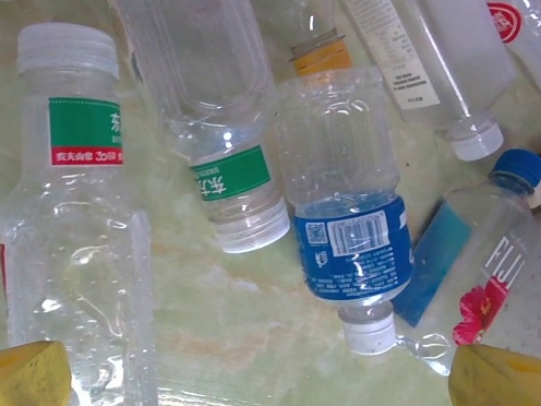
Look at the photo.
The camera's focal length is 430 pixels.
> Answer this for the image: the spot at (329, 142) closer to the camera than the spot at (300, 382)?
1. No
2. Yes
2.
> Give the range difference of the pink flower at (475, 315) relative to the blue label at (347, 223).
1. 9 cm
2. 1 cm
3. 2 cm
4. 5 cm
4.
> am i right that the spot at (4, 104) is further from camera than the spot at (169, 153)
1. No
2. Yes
1.
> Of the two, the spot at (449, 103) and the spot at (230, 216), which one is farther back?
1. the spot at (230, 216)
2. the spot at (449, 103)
2.
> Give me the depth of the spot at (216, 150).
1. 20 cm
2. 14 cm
1.
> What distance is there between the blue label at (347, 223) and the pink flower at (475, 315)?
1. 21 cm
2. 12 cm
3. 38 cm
2.
